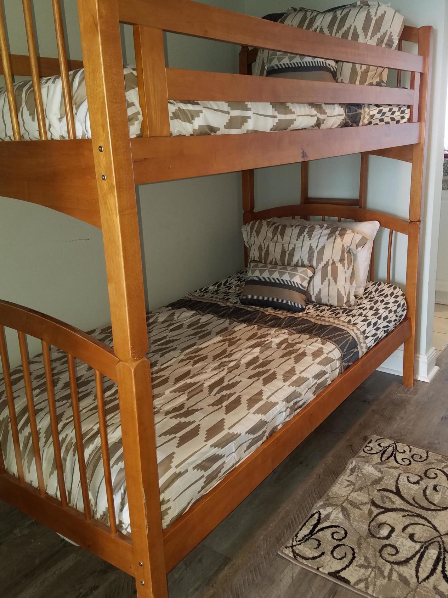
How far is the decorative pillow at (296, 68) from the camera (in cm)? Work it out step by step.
Edges: (268, 64), (336, 70)
Physical size ~ 30.9 cm
Size in pixels = sqrt((336 - 268)**2 + (70 - 64)**2) = 68 px
Focal length ~ 530 px
Distance from the camera = focal length * physical size / size in pixels = 530 * 30.9 / 68 = 240.8 cm
